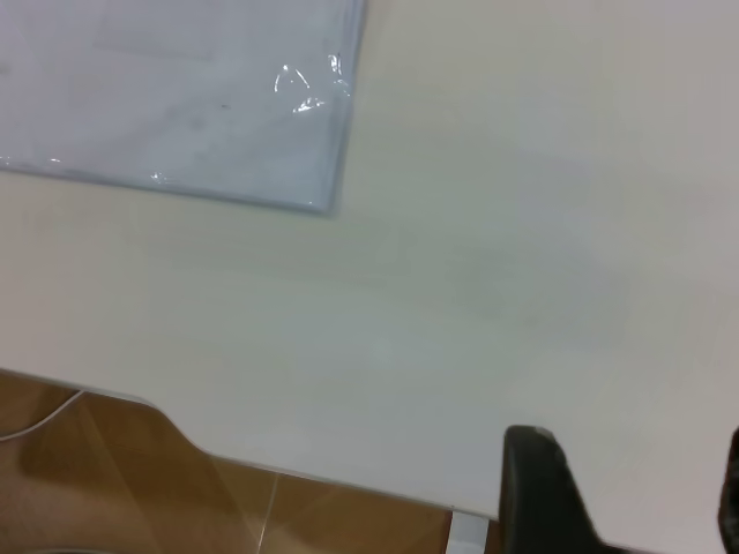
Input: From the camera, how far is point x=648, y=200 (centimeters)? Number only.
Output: 50.6
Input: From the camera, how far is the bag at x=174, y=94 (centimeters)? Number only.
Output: 53.4
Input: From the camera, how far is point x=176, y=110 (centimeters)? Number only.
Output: 52.9
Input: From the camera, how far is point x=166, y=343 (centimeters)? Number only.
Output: 46.9
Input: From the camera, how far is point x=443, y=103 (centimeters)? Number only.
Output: 53.3
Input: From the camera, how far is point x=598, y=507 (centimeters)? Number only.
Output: 43.3
